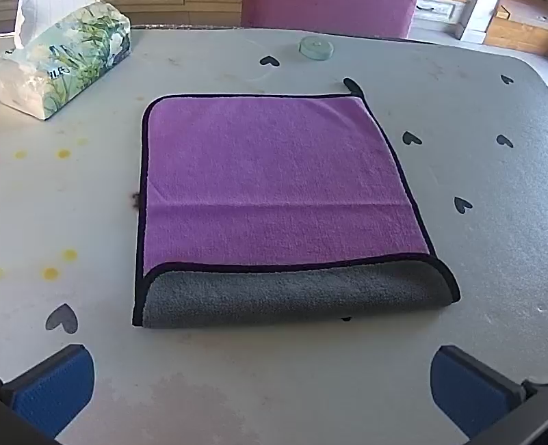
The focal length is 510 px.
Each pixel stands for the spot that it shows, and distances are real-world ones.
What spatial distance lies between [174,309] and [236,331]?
55 mm

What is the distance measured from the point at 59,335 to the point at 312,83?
17.92 inches

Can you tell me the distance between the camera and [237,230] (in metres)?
0.480

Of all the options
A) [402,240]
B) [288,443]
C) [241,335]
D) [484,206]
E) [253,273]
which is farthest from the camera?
[484,206]

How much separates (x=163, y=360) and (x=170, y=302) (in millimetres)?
48

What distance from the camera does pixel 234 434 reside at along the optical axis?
1.181 ft

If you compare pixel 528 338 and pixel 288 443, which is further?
pixel 528 338

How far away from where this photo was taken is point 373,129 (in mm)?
614

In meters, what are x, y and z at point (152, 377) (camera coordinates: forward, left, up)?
(0.377, 0.094, -0.121)

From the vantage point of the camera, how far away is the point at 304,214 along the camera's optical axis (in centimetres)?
50.8

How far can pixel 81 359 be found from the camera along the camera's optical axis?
128 millimetres

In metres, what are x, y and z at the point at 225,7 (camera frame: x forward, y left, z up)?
(2.123, 0.212, 0.960)

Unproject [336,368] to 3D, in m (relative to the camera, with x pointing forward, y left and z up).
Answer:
(0.409, -0.053, -0.121)

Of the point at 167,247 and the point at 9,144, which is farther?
the point at 9,144

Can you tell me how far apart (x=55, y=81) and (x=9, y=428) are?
1.684ft

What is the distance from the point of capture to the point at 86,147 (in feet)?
1.715

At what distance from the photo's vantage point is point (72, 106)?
0.564 metres

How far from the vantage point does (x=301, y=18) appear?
1.942 metres

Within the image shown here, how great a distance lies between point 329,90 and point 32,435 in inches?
25.00

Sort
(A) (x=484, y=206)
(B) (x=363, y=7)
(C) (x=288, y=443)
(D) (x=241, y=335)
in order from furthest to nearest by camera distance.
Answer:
(B) (x=363, y=7)
(A) (x=484, y=206)
(D) (x=241, y=335)
(C) (x=288, y=443)

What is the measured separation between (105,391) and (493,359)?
34.3cm

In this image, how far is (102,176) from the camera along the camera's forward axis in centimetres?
50.1

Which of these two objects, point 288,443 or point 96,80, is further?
point 96,80
